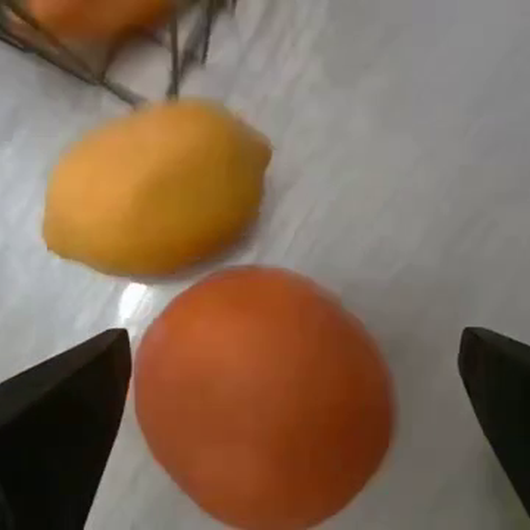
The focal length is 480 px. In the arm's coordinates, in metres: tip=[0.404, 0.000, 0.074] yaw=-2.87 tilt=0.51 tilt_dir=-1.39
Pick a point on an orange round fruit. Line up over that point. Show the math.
Orange round fruit: pixel (262, 389)
Where the gripper would land: (289, 352)
Error right in the picture ≈ -0.007 m
Error up in the picture ≈ -0.010 m
Picture right, in the arm's axes = (cos(yaw), sin(yaw)) = (cos(-2.87), sin(-2.87)) = (-0.963, -0.268)
Picture up, in the arm's axes = (-sin(yaw), cos(yaw)) = (0.268, -0.963)
Move = error right × picture right + error up × picture up = -0.007 × (-0.963, -0.268) + (-0.010) × (0.268, -0.963) = (0.004, 0.012) m
New position = tip + move = (0.404, 0.000) + (0.004, 0.012) = (0.408, 0.012) m
Length of the move = √(0.004² + 0.012²) = 0.013 m
Lined up before the move (within 0.02 m)? 0.013 < 0.02, so yes
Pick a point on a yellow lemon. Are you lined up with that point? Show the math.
Yellow lemon: pixel (156, 183)
Where the gripper would land: (289, 352)
Error right in the picture ≈ -0.037 m
Error up in the picture ≈ 0.049 m
Picture right, in the arm's axes = (cos(yaw), sin(yaw)) = (cos(-2.87), sin(-2.87)) = (-0.963, -0.268)
Picture up, in the arm's axes = (-sin(yaw), cos(yaw)) = (0.268, -0.963)
Move = error right × picture right + error up × picture up = -0.037 × (-0.963, -0.268) + 0.049 × (0.268, -0.963) = (0.049, -0.037) m
New position = tip + move = (0.404, 0.000) + (0.049, -0.037) = (0.453, -0.037) m
Length of the move = √(0.049² + (-0.037)²) = 0.061 m
Lined up (within 0.02 m)? 0.061 ≥ 0.02, so no
